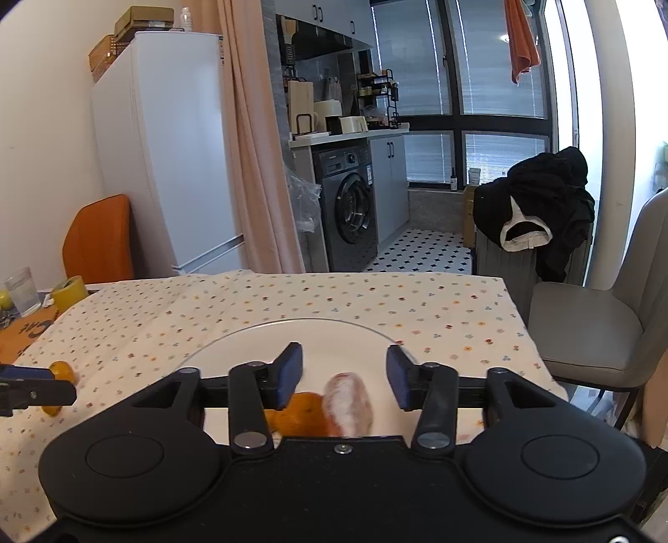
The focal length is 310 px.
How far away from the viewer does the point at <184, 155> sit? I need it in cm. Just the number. 91.2
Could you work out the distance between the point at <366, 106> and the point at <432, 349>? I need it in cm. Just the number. 272.3
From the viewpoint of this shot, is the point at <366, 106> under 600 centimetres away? Yes
